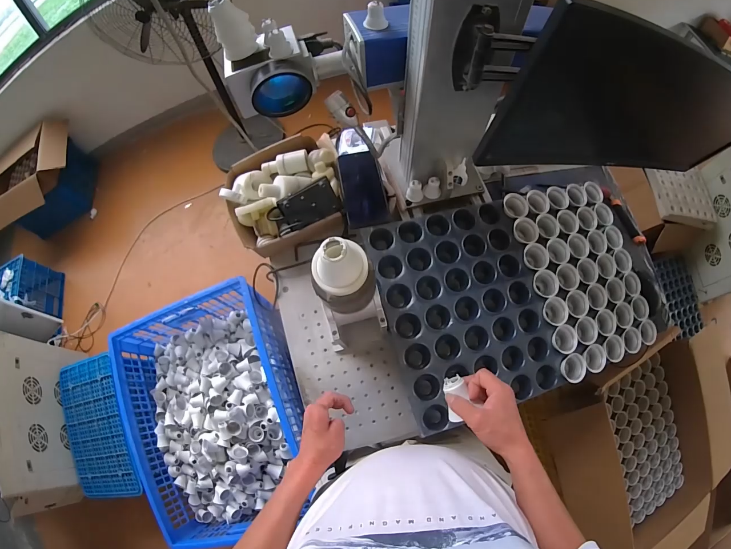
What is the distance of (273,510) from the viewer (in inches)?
14.59

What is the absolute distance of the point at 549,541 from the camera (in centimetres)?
29.9

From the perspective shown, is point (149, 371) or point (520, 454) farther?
point (149, 371)

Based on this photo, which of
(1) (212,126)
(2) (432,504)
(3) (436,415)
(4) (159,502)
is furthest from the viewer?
(1) (212,126)

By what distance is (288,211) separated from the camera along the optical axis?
606mm

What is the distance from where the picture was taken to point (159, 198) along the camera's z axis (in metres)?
1.69

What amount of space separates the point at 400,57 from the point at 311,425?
0.52 m

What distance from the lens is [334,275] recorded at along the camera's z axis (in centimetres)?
37.5

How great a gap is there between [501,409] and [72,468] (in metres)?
1.74

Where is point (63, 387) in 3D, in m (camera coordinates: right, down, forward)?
(-1.362, 0.442, 1.065)

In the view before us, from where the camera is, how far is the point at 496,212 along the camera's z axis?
2.115 feet

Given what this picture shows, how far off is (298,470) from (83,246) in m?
2.21

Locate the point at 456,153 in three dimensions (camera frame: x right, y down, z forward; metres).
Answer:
(0.160, -0.219, 0.591)

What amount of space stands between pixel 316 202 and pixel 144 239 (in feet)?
5.09

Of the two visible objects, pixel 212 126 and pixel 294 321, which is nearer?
pixel 294 321

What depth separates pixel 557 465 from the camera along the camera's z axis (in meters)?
0.70

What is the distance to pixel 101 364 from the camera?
1121 mm

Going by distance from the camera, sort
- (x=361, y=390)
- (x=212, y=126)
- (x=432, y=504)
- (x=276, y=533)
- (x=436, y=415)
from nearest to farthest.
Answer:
(x=432, y=504)
(x=276, y=533)
(x=436, y=415)
(x=361, y=390)
(x=212, y=126)

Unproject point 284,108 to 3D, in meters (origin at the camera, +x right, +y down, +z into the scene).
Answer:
(-0.114, -0.235, 0.445)

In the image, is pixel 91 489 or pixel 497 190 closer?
pixel 497 190

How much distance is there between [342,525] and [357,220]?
78.3 cm

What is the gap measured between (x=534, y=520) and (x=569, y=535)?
0.205ft

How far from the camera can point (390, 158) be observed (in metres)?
0.68
